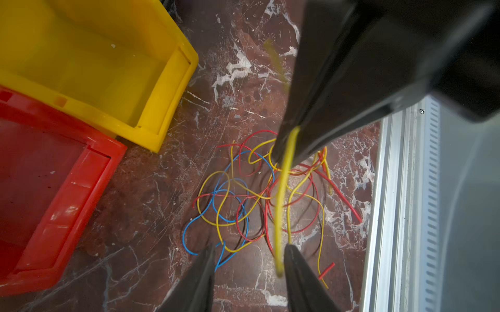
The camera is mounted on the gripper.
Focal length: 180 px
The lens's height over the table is 8.7 in.
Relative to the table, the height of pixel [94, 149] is 1.8 in.
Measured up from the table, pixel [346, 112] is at 6.7 in.
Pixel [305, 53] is 6.5 in above the table.
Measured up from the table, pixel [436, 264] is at 0.0 in.
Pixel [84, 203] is 1.3 in above the table.
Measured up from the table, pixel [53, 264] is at 1.4 in.
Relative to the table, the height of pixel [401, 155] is 0.0 in.
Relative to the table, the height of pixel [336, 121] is 6.5 in.
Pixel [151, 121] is 1.6 in above the table.
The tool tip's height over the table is 4.7 in.
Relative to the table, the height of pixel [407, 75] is 7.5 in.
